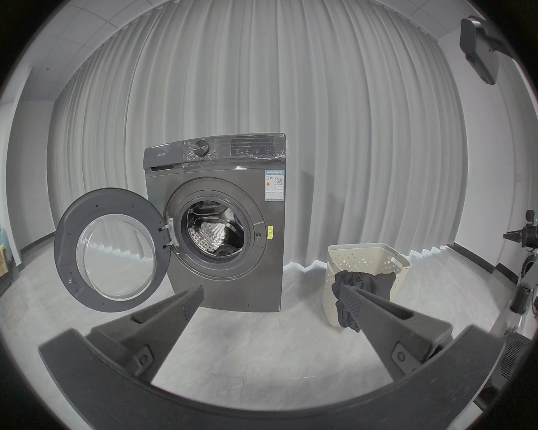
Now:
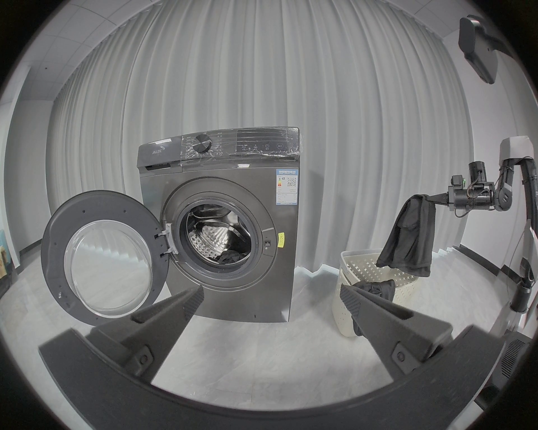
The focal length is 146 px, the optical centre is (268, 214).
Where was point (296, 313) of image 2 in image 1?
[288, 304]
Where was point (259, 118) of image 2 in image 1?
[254, 121]
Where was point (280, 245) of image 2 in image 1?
[269, 237]
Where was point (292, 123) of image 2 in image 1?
[284, 127]
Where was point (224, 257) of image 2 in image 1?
[221, 250]
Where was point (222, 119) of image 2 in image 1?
[220, 123]
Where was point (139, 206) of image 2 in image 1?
[145, 202]
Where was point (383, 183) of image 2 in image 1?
[372, 182]
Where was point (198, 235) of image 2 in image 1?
[197, 231]
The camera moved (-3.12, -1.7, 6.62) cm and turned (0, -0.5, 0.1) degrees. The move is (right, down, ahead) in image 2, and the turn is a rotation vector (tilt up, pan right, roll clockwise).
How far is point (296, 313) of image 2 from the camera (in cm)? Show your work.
Match in image 1: (288, 304)
Lens distortion: too large to triangulate
Depth by eye ~ 68.8 cm
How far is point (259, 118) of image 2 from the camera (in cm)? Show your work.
Match in image 1: (254, 121)
Lens distortion: too large to triangulate
Depth by eye ~ 77.2 cm
